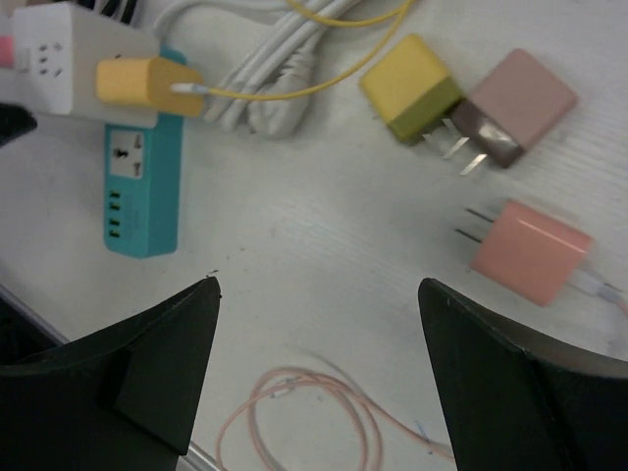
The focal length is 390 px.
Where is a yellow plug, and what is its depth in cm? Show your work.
Location: (130, 82)
Edges: (147, 106), (155, 57)
Apparent size = √((155 − 147)² + (106 − 57)²) = 50 px
Actual size ≈ 2.6 cm
Distance = focal length × actual size ÷ apparent size = 390 × 2.6 ÷ 50 = 20.3 cm
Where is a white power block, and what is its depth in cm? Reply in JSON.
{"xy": [62, 39], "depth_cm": 20.9}
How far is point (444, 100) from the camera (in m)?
0.196
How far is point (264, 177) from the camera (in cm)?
27.4
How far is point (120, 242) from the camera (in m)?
0.298
